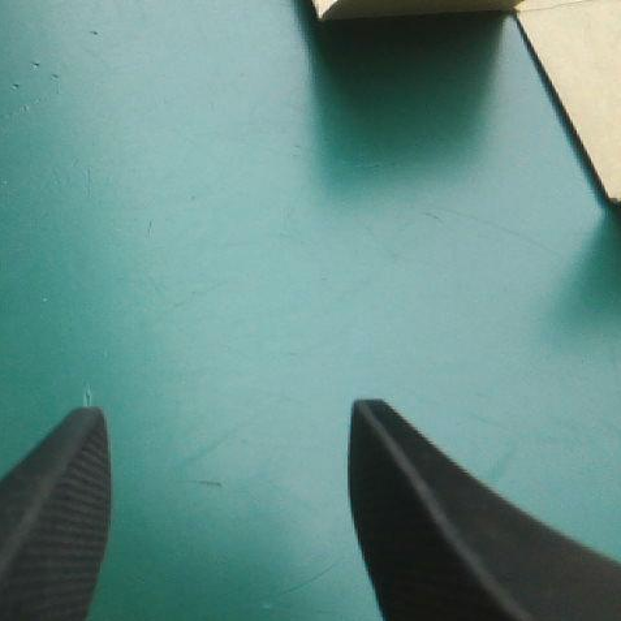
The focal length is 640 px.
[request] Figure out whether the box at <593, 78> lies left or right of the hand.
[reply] right
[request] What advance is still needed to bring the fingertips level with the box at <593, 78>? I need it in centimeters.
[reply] 19.3 centimeters
